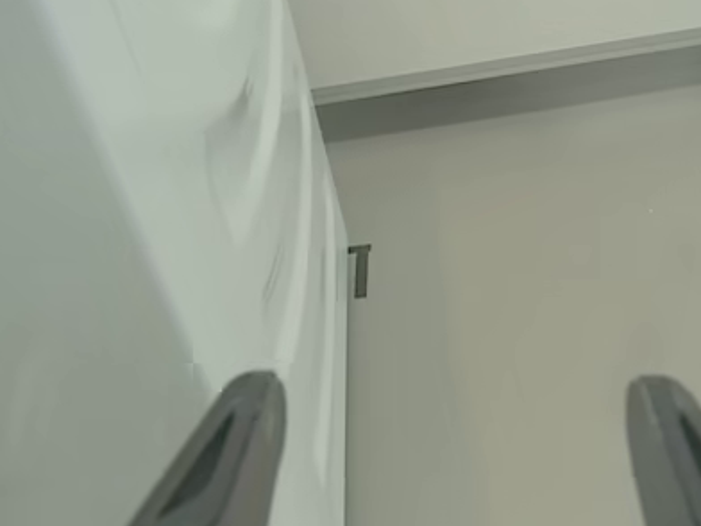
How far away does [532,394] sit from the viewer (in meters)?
0.698

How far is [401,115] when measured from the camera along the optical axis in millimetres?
1136

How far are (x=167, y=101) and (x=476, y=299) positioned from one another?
48.8cm

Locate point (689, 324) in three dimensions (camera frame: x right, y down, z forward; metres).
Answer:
(0.286, 0.052, 0.726)

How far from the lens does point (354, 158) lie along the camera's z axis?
3.499 feet

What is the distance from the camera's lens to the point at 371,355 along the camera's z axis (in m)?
0.779

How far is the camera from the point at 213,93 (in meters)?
0.454

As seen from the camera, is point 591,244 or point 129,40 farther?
point 591,244

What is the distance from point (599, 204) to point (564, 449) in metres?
0.328

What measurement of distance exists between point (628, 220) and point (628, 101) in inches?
9.86

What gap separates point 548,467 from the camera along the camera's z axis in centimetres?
63.8

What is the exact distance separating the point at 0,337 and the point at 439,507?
0.372m

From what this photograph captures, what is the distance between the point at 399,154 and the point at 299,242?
0.451 m

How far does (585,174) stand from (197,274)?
25.62 inches

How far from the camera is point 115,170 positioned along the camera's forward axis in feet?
1.029

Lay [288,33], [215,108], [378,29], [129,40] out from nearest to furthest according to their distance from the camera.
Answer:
1. [129,40]
2. [215,108]
3. [288,33]
4. [378,29]

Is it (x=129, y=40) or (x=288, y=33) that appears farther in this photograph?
(x=288, y=33)

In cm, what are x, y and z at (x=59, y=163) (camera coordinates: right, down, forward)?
(-9.8, -3.3, 30.8)

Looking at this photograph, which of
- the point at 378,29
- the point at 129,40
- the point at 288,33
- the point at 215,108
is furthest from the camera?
the point at 378,29

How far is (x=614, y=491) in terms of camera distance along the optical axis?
1.989ft

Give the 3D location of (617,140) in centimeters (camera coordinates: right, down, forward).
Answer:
(30.0, -13.8, 98.2)

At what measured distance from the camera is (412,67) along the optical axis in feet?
3.273

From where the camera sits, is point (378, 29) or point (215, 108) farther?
point (378, 29)
